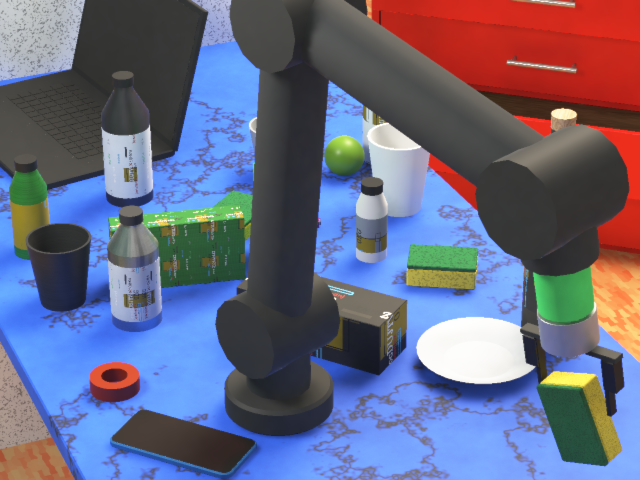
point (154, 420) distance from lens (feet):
7.5
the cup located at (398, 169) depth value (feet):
8.8
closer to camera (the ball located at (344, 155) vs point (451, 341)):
point (451, 341)
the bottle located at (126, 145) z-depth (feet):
8.9
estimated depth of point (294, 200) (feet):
7.0
